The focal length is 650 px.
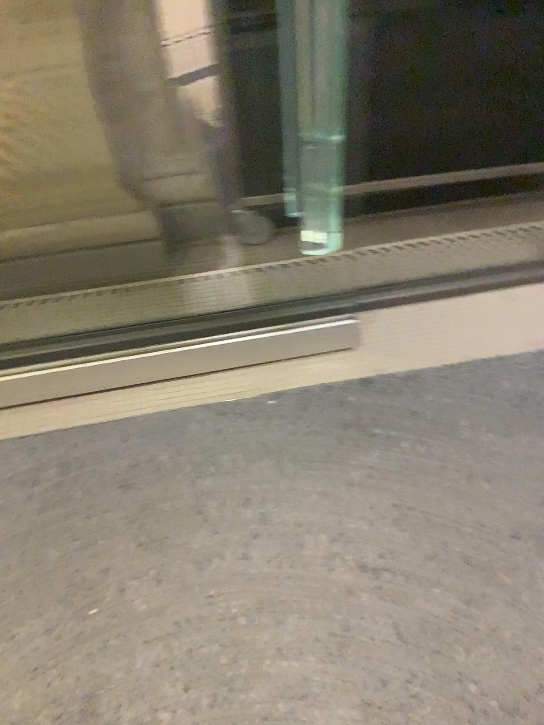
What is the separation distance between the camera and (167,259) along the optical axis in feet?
7.13

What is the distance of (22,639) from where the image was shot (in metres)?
1.34

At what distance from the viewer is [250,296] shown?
2.10 m

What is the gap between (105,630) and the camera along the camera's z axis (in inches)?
52.8

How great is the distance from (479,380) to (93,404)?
3.43 feet

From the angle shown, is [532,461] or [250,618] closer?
[250,618]

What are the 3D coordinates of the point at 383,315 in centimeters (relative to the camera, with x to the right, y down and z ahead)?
(33, -14, 193)

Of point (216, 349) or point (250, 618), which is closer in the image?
point (250, 618)

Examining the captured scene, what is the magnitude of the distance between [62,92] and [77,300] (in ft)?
2.06

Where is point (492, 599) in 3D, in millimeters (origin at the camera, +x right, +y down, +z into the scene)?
(451, 486, 1336)

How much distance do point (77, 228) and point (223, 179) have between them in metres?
0.51

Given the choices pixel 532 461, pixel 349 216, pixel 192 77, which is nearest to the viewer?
pixel 532 461

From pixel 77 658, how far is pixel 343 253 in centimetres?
148

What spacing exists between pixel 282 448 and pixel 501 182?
1225mm

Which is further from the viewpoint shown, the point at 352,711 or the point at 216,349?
the point at 216,349

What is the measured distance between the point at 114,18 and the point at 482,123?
1109 millimetres

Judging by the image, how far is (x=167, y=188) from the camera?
2.12 m

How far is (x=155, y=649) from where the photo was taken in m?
1.31

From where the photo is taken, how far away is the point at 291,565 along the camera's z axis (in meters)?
1.42

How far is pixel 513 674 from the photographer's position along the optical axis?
1.23 meters

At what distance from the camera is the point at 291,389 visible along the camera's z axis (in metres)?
1.77

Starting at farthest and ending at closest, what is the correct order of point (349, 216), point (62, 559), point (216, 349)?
point (349, 216) > point (216, 349) > point (62, 559)

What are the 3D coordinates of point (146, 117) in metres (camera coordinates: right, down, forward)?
(-0.37, -0.72, 1.92)
